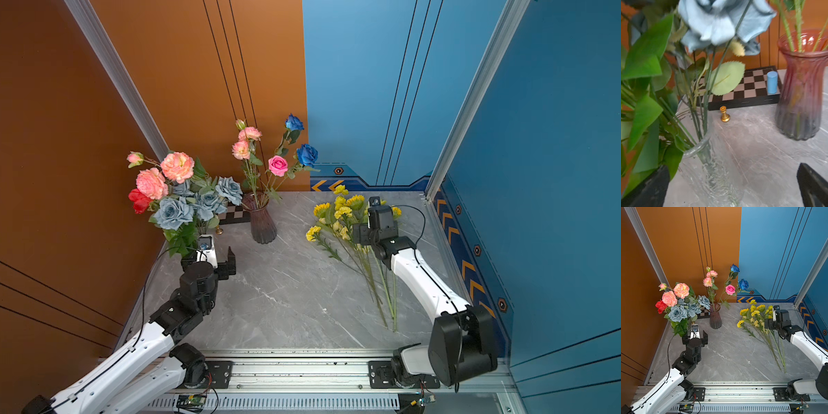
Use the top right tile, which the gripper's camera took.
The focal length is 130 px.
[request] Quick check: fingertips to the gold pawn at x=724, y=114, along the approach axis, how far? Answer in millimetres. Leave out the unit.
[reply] 273
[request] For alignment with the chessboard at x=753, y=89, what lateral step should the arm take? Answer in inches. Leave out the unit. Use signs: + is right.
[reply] 2.5
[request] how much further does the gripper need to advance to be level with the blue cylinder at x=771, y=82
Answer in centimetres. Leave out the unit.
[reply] 29.6
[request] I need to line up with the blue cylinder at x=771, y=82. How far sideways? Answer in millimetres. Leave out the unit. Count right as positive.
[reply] 108
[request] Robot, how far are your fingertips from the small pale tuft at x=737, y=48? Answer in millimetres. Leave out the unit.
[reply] 102
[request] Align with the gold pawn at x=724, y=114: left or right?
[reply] left
